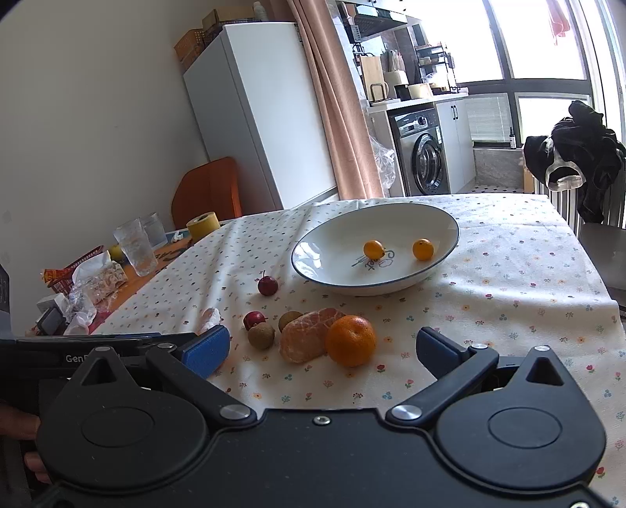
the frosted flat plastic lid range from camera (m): frosted flat plastic lid not found
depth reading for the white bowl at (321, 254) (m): 0.390
